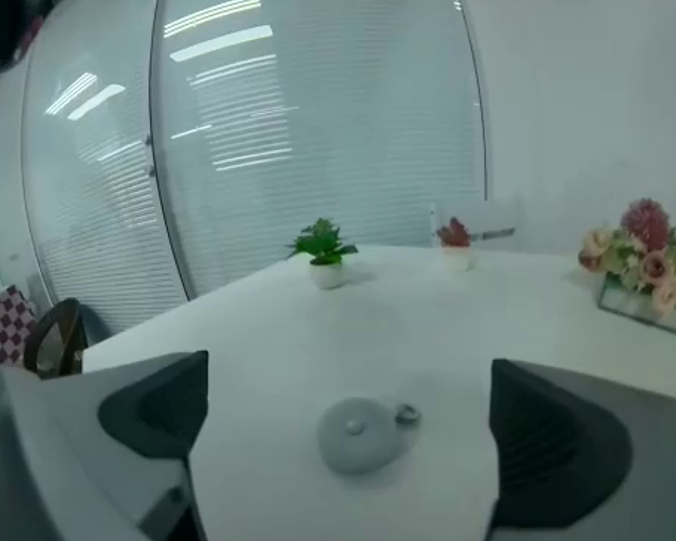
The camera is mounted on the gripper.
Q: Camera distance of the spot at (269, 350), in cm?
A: 24.6
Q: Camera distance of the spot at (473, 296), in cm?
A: 28.8
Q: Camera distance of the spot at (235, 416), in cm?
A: 16.5
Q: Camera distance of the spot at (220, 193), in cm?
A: 62.4
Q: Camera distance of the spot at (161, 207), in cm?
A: 60.9
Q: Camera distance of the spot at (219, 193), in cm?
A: 62.4
